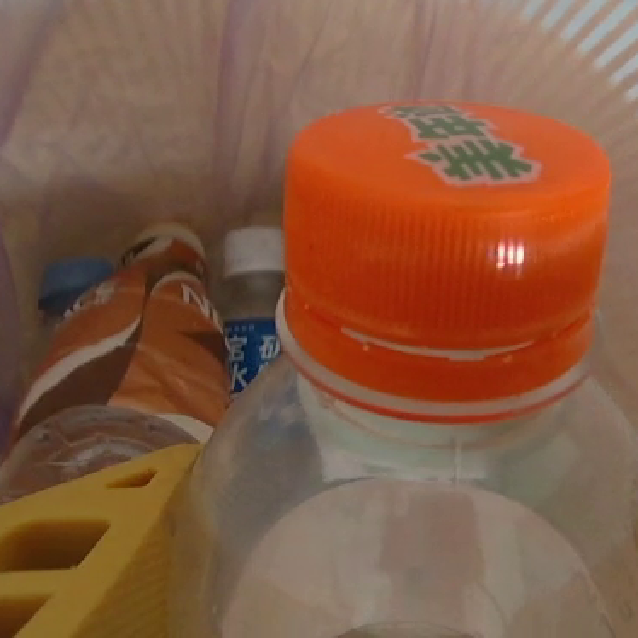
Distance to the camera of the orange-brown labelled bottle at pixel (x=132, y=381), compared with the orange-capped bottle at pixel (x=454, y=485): farther.
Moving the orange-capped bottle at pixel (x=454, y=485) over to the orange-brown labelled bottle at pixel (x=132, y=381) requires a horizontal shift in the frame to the left.
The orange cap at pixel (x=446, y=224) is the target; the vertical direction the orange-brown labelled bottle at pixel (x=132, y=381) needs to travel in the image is up.
